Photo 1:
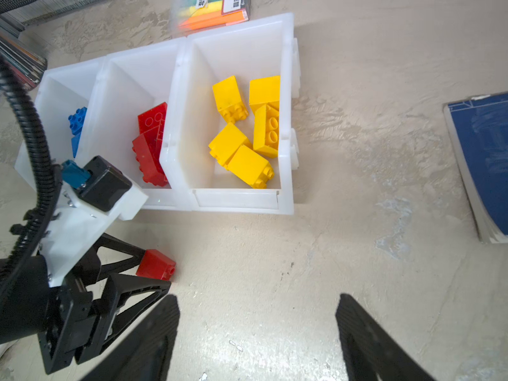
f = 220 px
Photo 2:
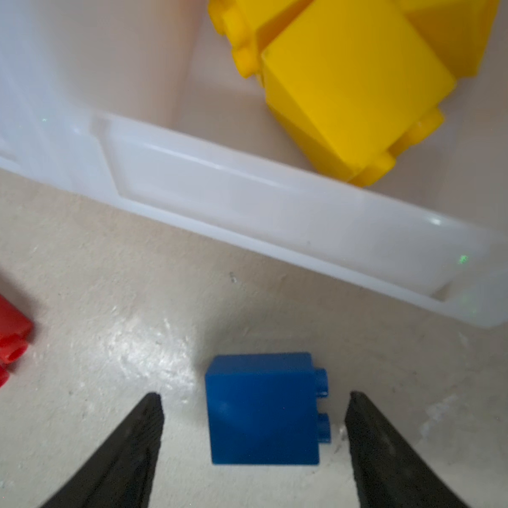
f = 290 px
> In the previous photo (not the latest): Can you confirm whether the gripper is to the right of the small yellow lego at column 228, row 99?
yes
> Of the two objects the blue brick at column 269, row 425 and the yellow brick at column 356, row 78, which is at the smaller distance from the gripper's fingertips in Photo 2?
the blue brick
